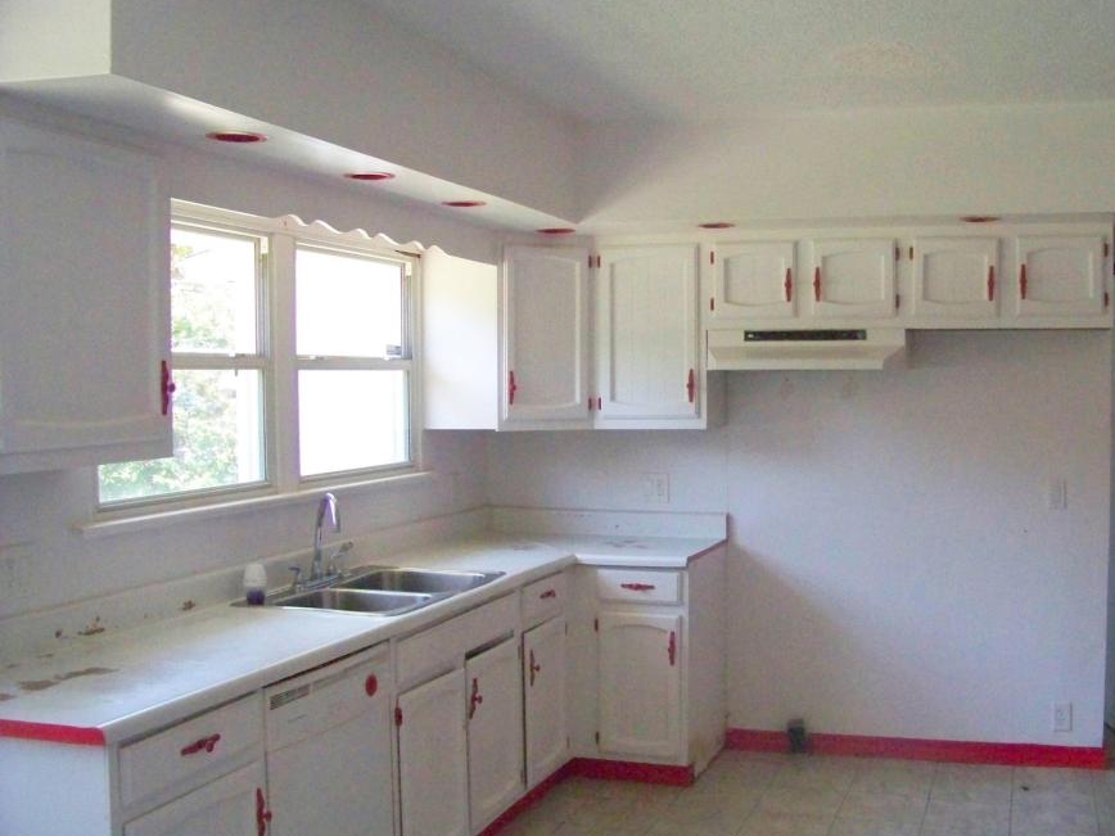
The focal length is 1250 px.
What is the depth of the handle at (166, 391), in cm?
296.1
